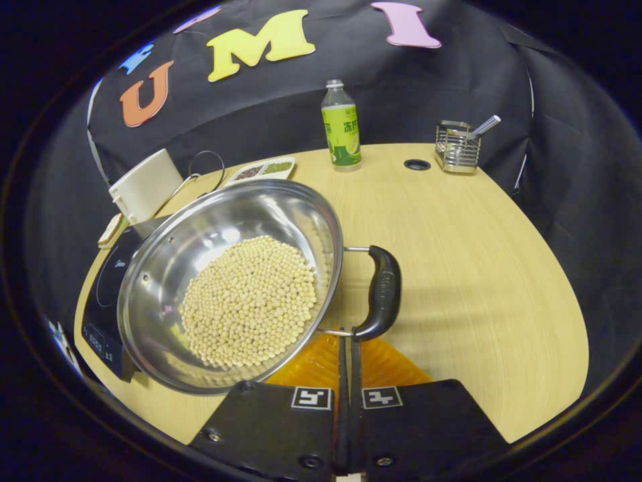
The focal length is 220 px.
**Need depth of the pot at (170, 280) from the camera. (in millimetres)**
Approximately 240mm.

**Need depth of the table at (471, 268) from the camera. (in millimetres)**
Approximately 189mm.

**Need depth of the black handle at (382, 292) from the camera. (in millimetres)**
Approximately 129mm.

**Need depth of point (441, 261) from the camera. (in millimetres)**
Approximately 207mm.

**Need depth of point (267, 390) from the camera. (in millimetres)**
Approximately 64mm.

